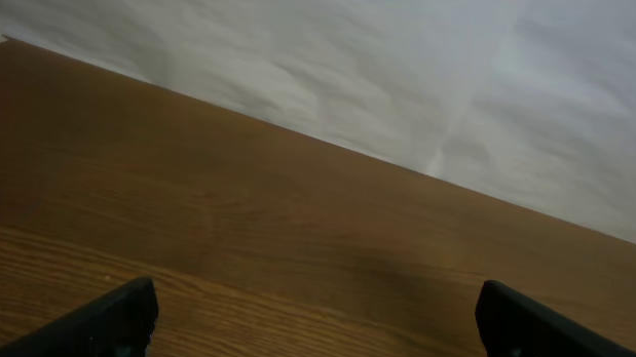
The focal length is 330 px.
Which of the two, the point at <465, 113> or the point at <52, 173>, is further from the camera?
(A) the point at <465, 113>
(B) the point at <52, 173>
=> (A) the point at <465, 113>
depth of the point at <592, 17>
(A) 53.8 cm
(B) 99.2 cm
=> (A) 53.8 cm
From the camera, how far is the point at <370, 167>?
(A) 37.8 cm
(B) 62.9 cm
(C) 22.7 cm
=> (B) 62.9 cm
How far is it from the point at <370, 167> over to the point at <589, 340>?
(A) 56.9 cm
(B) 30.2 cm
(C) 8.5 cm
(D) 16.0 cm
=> (A) 56.9 cm
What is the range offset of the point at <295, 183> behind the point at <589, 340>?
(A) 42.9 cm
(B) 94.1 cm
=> (A) 42.9 cm
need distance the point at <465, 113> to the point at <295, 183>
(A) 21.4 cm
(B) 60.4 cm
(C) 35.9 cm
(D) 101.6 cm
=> (C) 35.9 cm
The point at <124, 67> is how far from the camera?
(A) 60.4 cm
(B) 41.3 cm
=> (A) 60.4 cm
